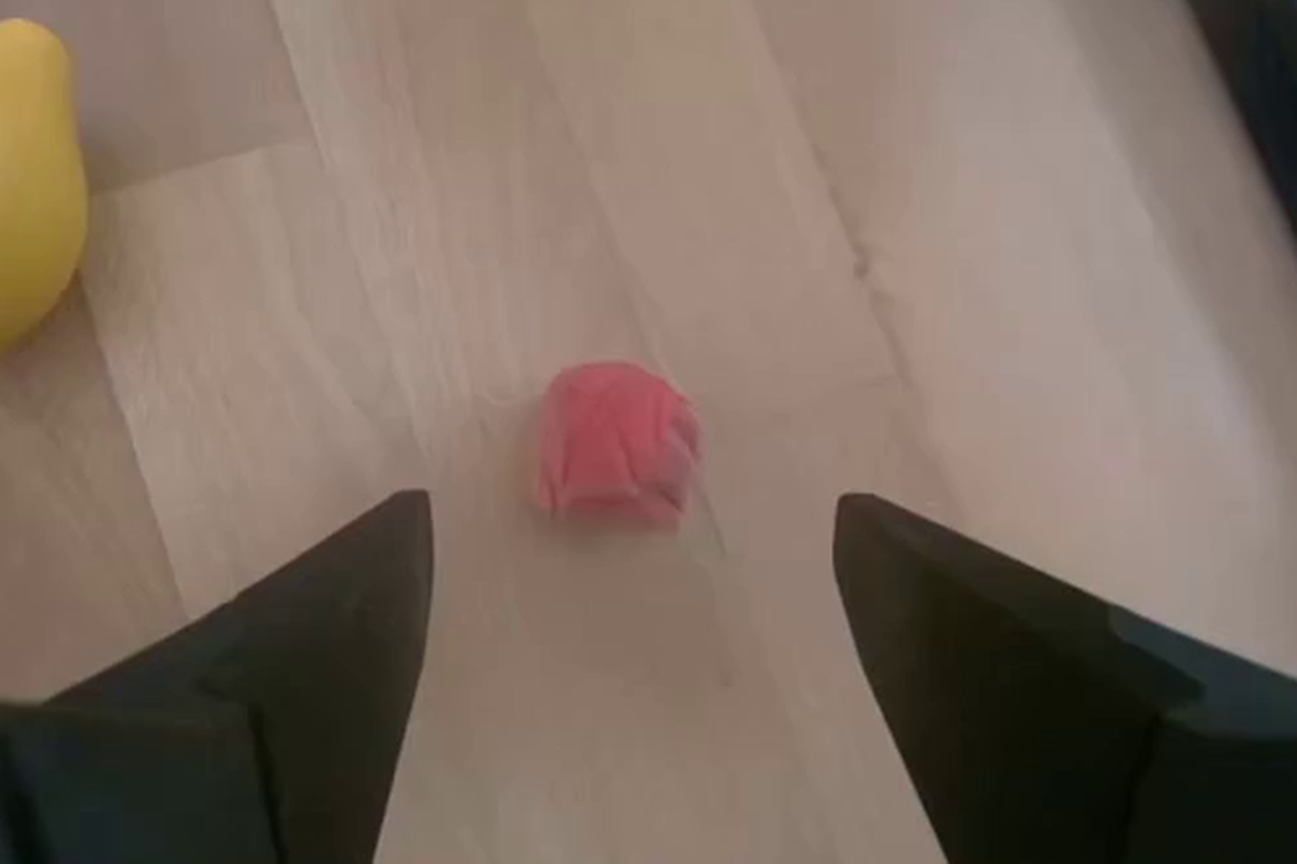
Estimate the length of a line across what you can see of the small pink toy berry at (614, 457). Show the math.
Physical span ≈ 3.1 cm
Edge pixels: (603, 524), (630, 364)
Span in pixels = √((630 − 603)² + (524 − 364)²) = 162 px
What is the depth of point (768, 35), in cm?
18.4
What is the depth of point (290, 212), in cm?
16.2
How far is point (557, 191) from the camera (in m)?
0.171
